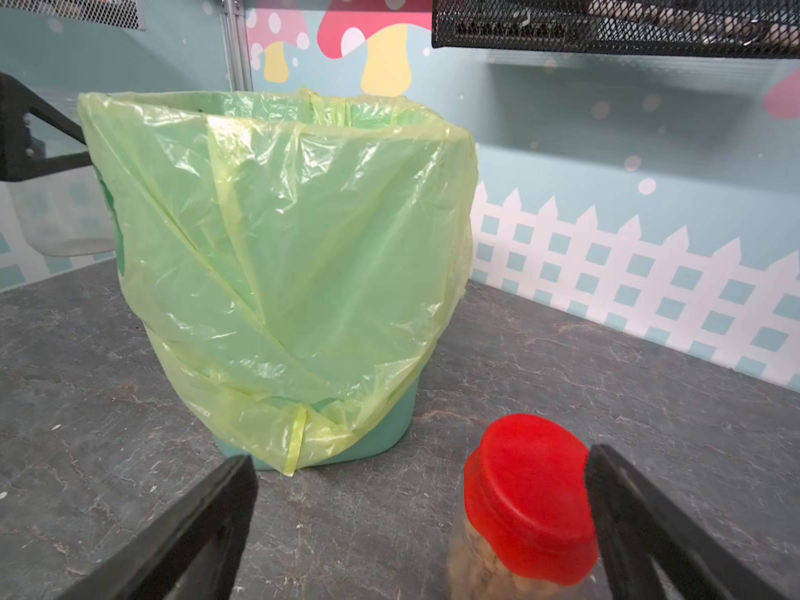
The lateral move that lines the hand up with the red lid is 5 cm to the right.
The distance separating the green-bagged bin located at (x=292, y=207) from the fingertips is 12 cm.
Only counting the approach direction, the red lid is forward of the fingertip plane by 4 cm.
